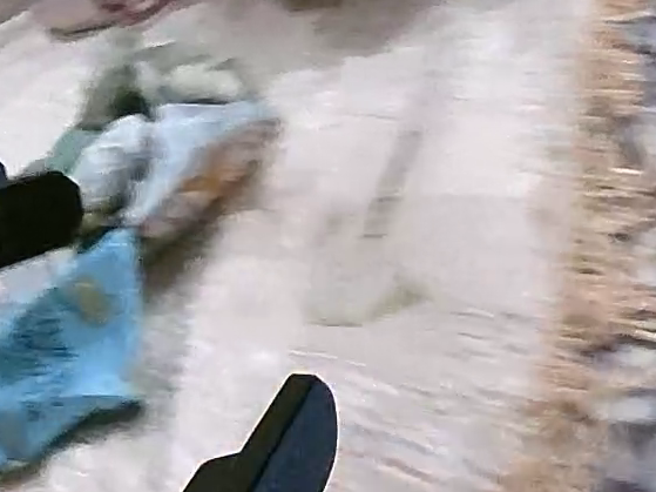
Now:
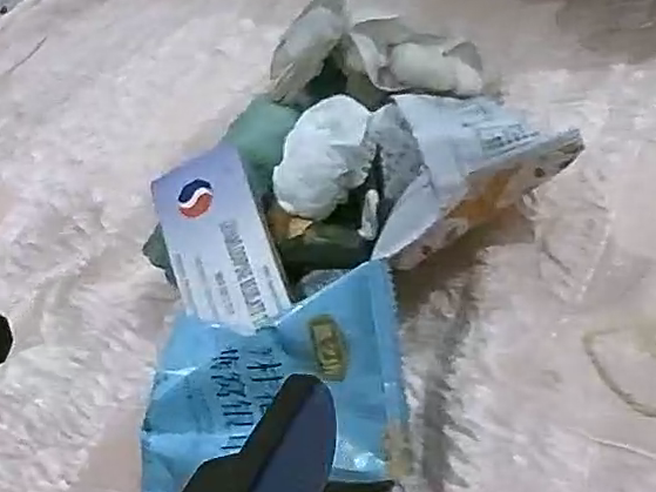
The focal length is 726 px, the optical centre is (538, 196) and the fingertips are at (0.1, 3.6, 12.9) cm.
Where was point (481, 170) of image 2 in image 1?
[199, 148]
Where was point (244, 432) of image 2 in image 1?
[39, 380]
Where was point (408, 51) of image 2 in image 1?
[181, 70]
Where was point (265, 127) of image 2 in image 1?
[74, 149]
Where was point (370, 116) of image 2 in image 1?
[145, 126]
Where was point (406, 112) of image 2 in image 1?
[164, 115]
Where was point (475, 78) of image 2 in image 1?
[235, 85]
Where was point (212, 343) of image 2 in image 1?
[18, 314]
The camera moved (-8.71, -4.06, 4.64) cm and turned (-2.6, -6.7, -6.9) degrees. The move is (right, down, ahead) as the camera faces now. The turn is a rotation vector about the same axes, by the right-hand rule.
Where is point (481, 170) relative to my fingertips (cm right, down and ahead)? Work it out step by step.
Same point in image 1: (199, 148)
Lens distortion: too large to triangulate
Depth by eye: about 26.0 cm
Right of the camera = (x - centre x) * depth / focal length = (481 - 538) * 26.0 / 726 = -2.0 cm
Down from the camera = (y - centre y) * depth / focal length = (170 - 196) * 26.0 / 726 = -0.9 cm
From the fingertips = (right, down, depth) - fingertips = (-2.0, -0.9, 26.0) - (0.1, 3.6, 12.9) = (-2.1, -4.5, 13.1) cm
Is that point where the fingertips would close? no
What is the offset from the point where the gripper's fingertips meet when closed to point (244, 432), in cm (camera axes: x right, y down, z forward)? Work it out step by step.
Same point in image 1: (39, 380)
Lens distortion: noticeable, but triangulation still works here
With the camera's turn undone = (39, 380) rotated by (2.6, 6.7, 6.9) degrees = (144, 282)
Parallax in y = 282 - 432 = -150 px
Pixels from centre = 282 - 196 = 86 px
Depth = (focal length * move down - pixels from centre * move ahead) / parallax = (726 * (-4.06) - 86 * 4.64) / (-150) = (-2947.56 - 399.04) / (-150) = -3346.6 / (-150) = 22.3 cm
Right of the camera: about -10.0 cm
Down from the camera: about 8.0 cm
From the fingertips = (right, down, depth) - fingertips = (-10.0, 8.0, 22.3) - (0.1, 3.6, 12.9) = (-10.1, 4.4, 9.4) cm
Is that point where the fingertips would close? no
